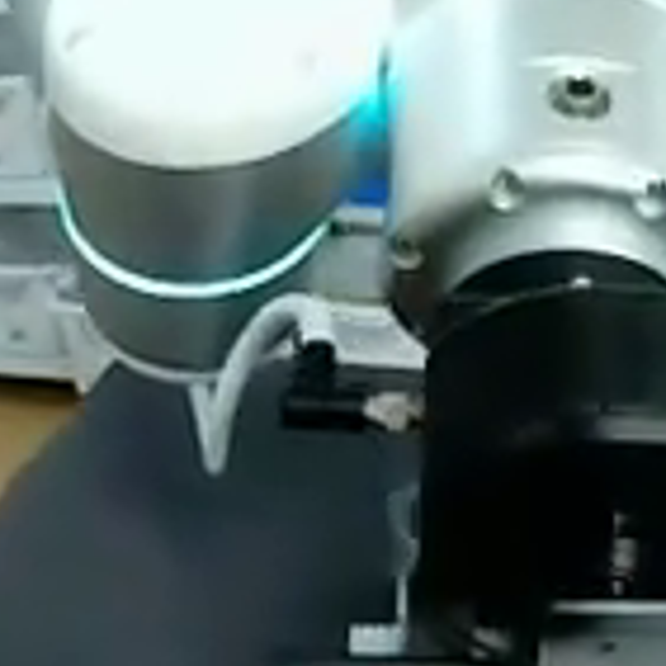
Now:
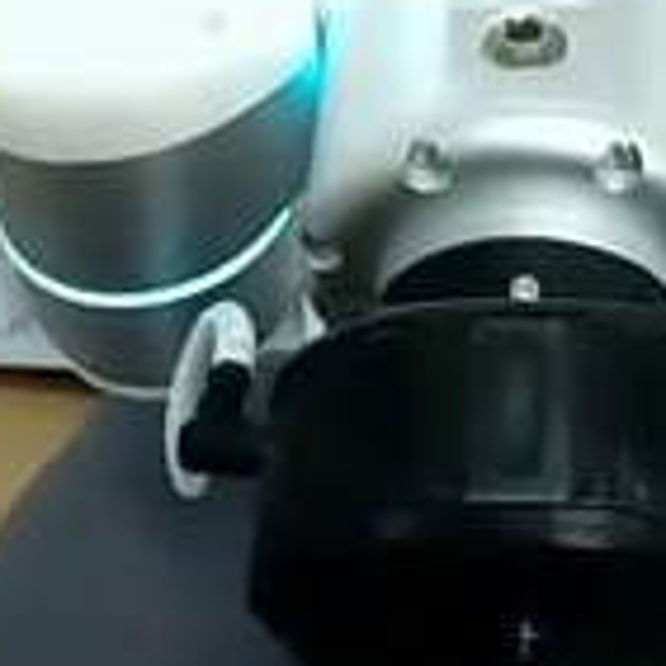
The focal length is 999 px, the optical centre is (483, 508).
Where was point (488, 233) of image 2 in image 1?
[550, 245]
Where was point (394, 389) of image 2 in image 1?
[550, 335]
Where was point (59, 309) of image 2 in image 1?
[119, 299]
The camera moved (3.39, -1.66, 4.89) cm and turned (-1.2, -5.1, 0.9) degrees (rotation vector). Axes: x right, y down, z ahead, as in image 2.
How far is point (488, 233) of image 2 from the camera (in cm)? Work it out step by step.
Same point in image 1: (550, 245)
Lens distortion: too large to triangulate
Depth ≈ 17.3 cm
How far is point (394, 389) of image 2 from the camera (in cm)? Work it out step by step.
Same point in image 1: (550, 335)
Lens distortion: small
Corrected for the turn = (550, 335) rotated by (1.2, 5.1, -0.9) degrees = (638, 310)
Disparity in x = 638 - 394 = 244 px
Pixels from centre = 638 - 483 = 155 px
Depth = (focal length × move right - pixels from centre × move ahead) / disparity = (999 × 3.39 - 155 × 4.89) / 244 = (3386.61 - 757.95) / 244 = 2628.66 / 244 = 10.8 cm
